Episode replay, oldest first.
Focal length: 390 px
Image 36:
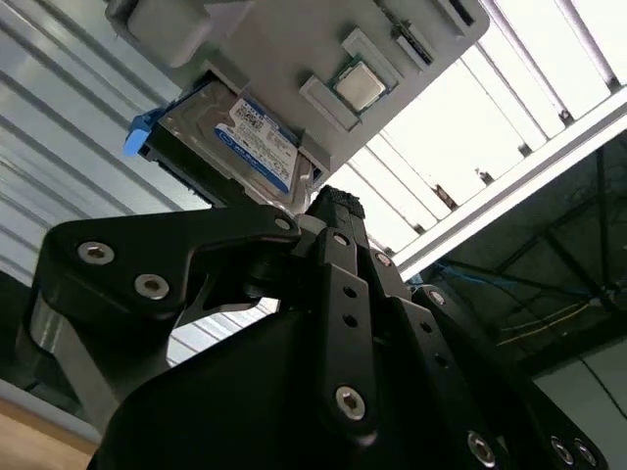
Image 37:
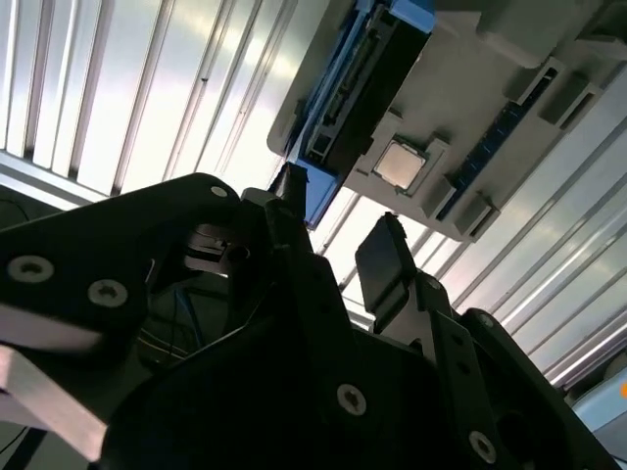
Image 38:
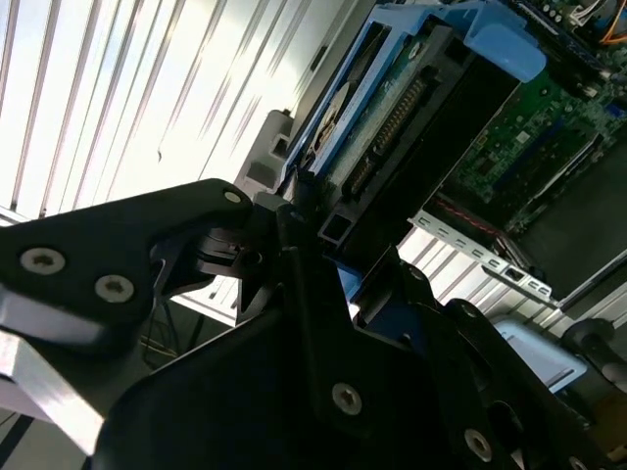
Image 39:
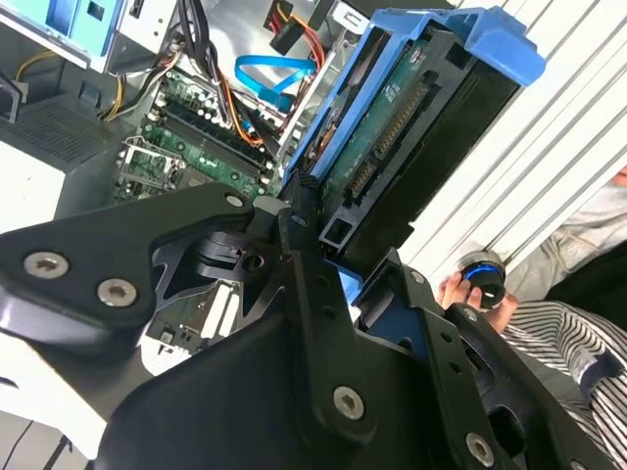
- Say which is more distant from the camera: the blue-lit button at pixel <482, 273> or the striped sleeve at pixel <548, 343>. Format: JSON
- {"estimate": "striped sleeve"}
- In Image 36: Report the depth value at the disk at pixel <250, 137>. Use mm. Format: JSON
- {"estimate_mm": 262}
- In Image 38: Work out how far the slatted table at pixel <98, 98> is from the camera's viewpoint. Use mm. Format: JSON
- {"estimate_mm": 482}
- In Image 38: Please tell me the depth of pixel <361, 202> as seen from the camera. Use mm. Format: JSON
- {"estimate_mm": 123}
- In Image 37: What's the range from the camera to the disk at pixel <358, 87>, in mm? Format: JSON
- {"estimate_mm": 159}
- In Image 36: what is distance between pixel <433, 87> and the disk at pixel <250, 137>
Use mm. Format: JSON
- {"estimate_mm": 167}
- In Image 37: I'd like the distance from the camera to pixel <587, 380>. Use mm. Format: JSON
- {"estimate_mm": 455}
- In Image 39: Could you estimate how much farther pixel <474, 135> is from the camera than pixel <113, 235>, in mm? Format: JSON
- {"estimate_mm": 31}
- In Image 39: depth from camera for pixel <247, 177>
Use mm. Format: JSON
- {"estimate_mm": 499}
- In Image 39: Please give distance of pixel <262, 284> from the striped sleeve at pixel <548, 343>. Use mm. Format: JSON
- {"estimate_mm": 936}
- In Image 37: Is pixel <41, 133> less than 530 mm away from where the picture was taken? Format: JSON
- {"estimate": true}
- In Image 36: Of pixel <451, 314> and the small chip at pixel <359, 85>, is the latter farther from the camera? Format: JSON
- {"estimate": true}
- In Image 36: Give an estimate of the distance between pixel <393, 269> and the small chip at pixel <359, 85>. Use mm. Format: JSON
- {"estimate_mm": 225}
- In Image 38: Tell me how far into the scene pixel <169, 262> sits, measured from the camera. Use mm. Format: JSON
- {"estimate_mm": 94}
